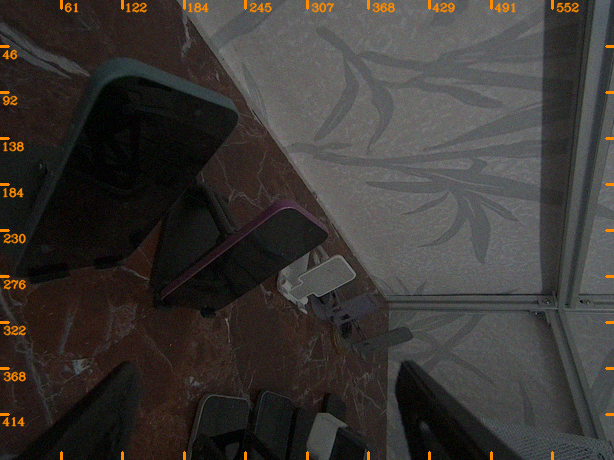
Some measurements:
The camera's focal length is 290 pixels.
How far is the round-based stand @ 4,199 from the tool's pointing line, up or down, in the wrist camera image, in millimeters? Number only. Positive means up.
+9
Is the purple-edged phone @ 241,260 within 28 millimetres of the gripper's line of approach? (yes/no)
No.
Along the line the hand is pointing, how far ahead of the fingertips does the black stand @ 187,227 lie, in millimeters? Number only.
208
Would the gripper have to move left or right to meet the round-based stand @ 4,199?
left
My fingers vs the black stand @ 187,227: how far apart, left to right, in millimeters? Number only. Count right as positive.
-82
